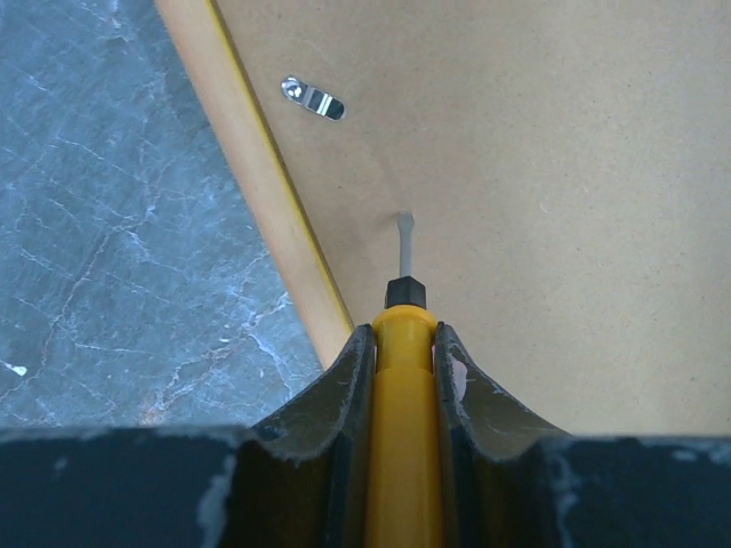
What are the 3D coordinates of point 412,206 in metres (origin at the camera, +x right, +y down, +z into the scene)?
(0.019, -0.027, 0.193)

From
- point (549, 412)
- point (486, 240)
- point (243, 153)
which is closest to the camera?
point (243, 153)

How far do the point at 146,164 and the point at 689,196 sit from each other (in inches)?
8.58

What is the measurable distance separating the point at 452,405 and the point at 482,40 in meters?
0.14

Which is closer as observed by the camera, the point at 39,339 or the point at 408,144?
the point at 408,144

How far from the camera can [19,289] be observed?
0.688ft

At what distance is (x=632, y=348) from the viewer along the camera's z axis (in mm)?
213

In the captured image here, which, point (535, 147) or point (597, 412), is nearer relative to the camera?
point (535, 147)

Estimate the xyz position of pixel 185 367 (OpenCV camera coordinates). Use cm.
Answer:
(-7.7, 4.0, 22.1)

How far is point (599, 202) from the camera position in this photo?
0.19 meters

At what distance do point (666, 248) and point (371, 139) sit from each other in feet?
0.44

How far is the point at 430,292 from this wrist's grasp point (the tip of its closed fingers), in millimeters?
58

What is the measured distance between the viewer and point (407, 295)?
0.453 ft

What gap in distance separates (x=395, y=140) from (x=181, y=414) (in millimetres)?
153

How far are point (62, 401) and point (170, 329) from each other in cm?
5.9

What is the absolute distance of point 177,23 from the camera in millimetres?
164

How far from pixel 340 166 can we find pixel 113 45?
90mm

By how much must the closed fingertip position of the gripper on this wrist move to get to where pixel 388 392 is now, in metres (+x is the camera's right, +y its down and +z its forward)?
(-0.008, 0.004, -0.052)

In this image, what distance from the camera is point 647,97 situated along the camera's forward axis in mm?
182

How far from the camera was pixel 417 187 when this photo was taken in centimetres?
19.1

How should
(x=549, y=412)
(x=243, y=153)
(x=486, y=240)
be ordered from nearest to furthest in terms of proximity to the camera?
(x=243, y=153)
(x=486, y=240)
(x=549, y=412)

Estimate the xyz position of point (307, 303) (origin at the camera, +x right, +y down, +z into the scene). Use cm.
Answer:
(-2.2, 1.1, 19.7)

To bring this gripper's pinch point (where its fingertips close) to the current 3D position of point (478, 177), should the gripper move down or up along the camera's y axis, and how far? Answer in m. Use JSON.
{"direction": "up", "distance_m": 0.057}

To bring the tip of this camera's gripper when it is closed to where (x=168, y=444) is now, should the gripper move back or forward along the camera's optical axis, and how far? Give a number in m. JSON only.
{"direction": "back", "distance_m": 0.114}

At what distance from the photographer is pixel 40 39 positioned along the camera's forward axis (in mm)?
183

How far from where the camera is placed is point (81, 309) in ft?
0.70
